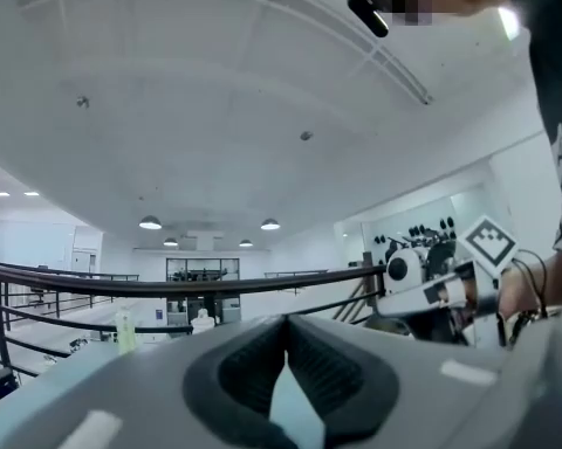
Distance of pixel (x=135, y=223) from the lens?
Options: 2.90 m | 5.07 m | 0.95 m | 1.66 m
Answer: 5.07 m
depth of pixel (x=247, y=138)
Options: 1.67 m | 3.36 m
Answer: 3.36 m
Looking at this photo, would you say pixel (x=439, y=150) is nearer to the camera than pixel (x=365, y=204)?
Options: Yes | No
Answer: Yes
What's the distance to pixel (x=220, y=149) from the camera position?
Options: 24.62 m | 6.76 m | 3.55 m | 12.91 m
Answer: 3.55 m
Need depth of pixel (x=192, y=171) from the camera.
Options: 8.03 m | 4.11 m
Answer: 4.11 m
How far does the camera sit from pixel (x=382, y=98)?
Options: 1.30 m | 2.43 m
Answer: 2.43 m
